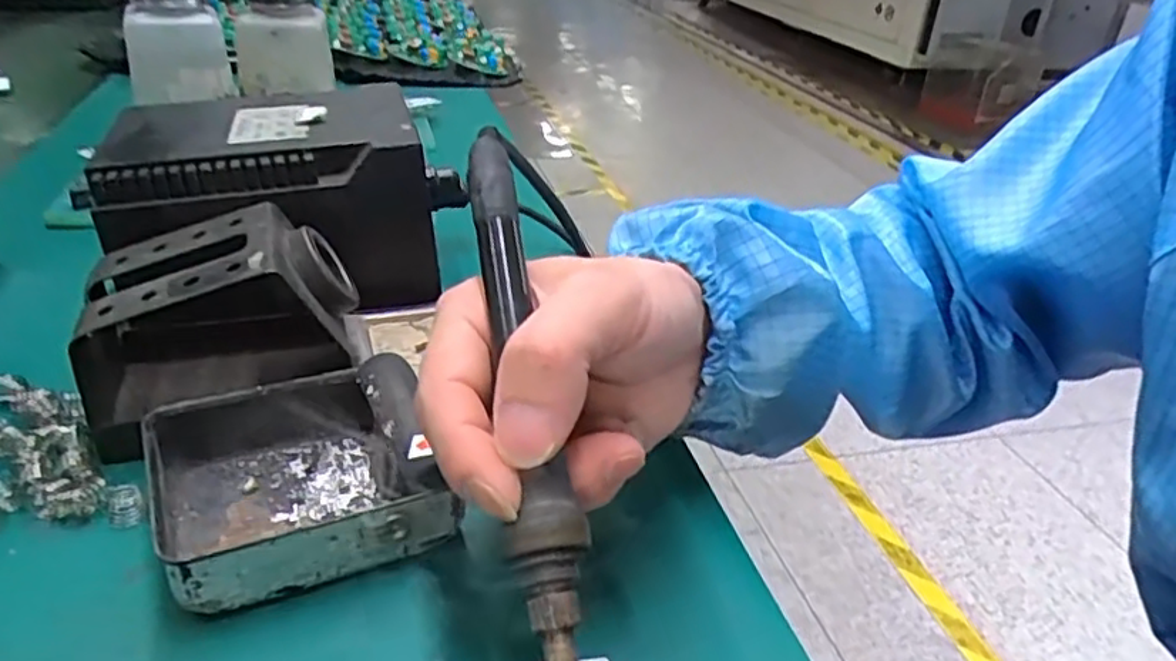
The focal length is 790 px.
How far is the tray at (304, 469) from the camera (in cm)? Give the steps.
Opposite edges: (150, 528), (429, 449)
Actual size ≈ 9.8 cm
Apparent size = √((429 - 150)² + (528 - 449)²) = 290 px
Depth = focal length × actual size / apparent size = 790 × 9.8 / 290 = 26.7 cm
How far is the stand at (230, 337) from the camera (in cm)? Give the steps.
Opposite edges: (74, 378), (341, 260)
Actual size ≈ 11.5 cm
Apparent size = √((341 - 74)² + (378 - 260)²) = 292 px
Depth = focal length × actual size / apparent size = 790 × 11.5 / 292 = 31.1 cm
